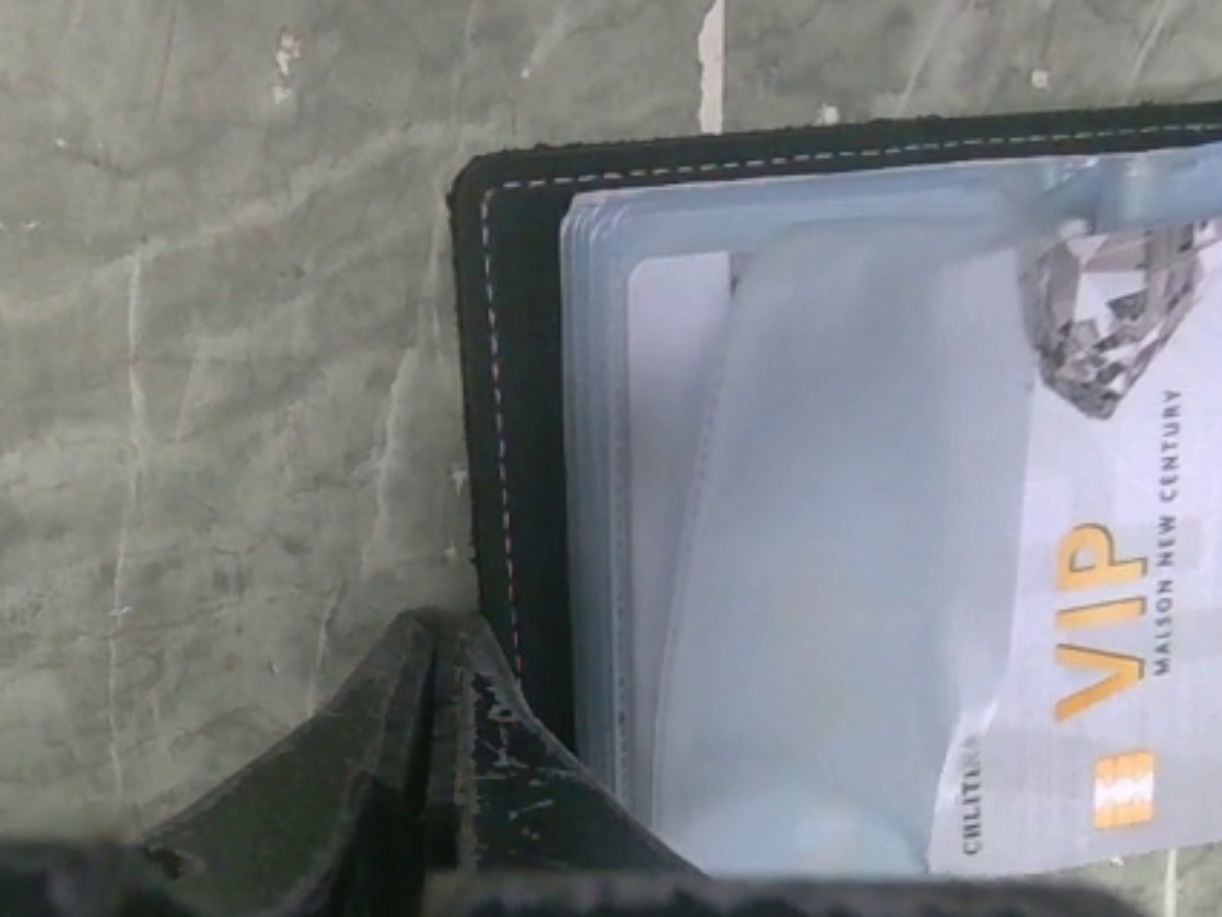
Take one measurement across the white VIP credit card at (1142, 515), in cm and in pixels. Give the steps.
Physical size ≈ 8.3 cm
Edge pixels: (1117, 854), (1165, 229)
Size in pixels = √((1165 − 1117)² + (854 − 229)²) = 627 px
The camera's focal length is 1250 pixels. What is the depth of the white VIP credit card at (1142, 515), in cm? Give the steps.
Distance = focal length × physical size / size in pixels = 1250 × 8.3 / 627 = 16.5 cm
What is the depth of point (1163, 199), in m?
0.147
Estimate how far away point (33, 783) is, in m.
0.146
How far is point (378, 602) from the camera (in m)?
0.150
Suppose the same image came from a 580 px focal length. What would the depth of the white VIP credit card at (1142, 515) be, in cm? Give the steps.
Distance = focal length × physical size / size in pixels = 580 × 8.3 / 627 = 7.7 cm
